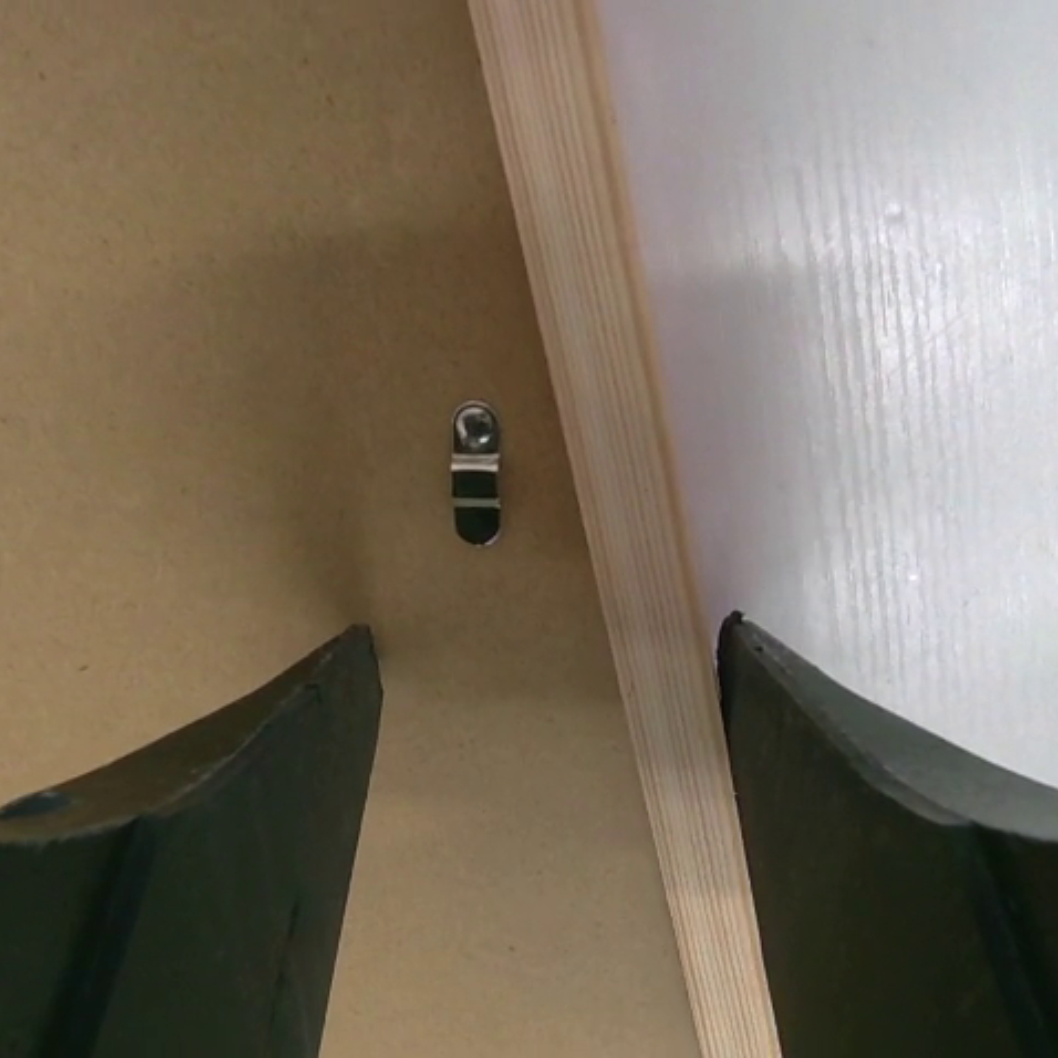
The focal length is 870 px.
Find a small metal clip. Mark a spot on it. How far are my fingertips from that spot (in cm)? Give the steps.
Where the fingertips would meet: pixel (546, 639), depth ≈ 14.9 cm
Small metal clip: pixel (474, 421), depth ≈ 14.4 cm
Forward = object depth - fingertip depth = 14.4 - 14.9 = -0.5 cm
Right of the fingertips ≈ -1.2 cm
Down from the fingertips ≈ -3.7 cm
Straight-line distance = √(forward² + right² + down²) = √((-0.5)² + (-1.2)² + (-3.7)²) = 3.9 cm
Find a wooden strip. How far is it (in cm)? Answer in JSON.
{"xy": [538, 40], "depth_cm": 12.4}
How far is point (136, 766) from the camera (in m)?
0.09
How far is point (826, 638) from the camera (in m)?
0.15
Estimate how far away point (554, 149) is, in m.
0.13
